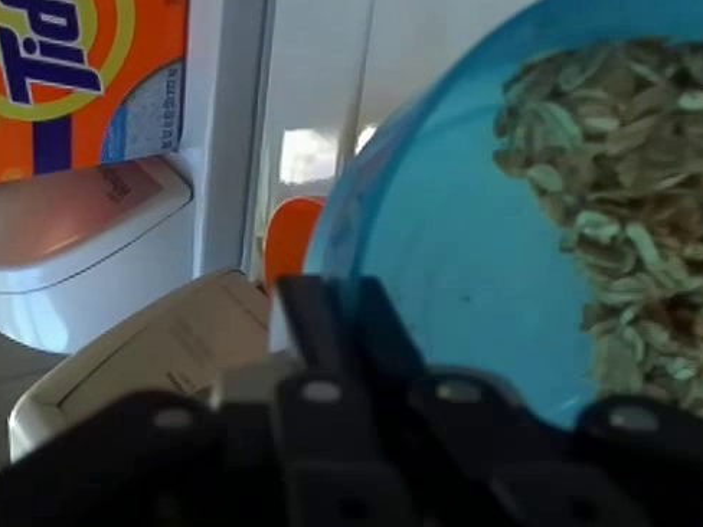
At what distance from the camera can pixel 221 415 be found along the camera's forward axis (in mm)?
129

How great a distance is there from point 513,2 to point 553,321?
1.012 ft

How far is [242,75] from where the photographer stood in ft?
2.321

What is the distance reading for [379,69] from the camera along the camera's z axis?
1.864 feet

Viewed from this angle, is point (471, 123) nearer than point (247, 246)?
Yes

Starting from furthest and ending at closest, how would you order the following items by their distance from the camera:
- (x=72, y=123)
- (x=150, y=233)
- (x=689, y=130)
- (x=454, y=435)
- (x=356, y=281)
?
(x=150, y=233), (x=72, y=123), (x=689, y=130), (x=356, y=281), (x=454, y=435)

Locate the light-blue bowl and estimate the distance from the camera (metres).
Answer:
(470, 259), 0.197 metres

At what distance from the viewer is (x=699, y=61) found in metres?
0.190

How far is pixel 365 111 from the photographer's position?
23.01 inches

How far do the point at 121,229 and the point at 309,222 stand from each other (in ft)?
0.749

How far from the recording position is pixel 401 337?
0.490ft

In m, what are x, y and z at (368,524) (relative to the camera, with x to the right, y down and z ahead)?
(0.001, 0.024, 0.098)

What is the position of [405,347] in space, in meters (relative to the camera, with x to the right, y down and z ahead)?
(0.007, 0.011, 0.147)

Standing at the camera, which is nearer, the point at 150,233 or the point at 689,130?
the point at 689,130

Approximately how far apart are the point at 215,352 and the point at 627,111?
47.5 centimetres

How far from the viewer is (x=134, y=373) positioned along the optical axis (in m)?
0.619

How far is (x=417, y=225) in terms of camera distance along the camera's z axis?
193 mm

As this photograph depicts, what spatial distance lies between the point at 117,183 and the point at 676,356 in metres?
0.625
